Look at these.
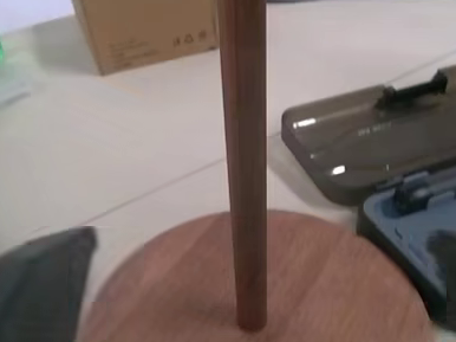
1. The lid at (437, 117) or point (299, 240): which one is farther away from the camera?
The lid at (437, 117).
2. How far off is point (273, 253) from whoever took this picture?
21.5 cm.
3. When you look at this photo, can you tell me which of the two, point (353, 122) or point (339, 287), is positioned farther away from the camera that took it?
Point (353, 122).
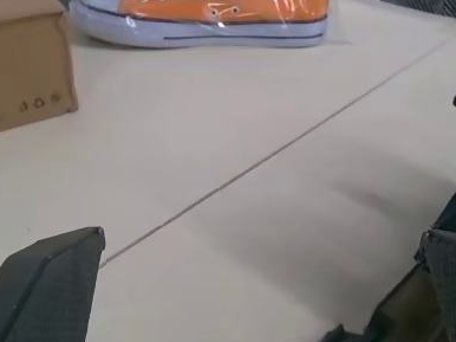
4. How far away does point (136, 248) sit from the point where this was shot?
26.0 cm.
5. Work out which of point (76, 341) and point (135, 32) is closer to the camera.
Point (76, 341).
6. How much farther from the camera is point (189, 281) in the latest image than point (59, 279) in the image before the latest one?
16.0 cm.
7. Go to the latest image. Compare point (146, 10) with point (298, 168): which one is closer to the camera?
Point (298, 168).
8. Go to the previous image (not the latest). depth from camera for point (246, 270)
16.3 cm.
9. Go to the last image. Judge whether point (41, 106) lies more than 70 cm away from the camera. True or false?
False.
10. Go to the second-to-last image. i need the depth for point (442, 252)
9.4 cm.
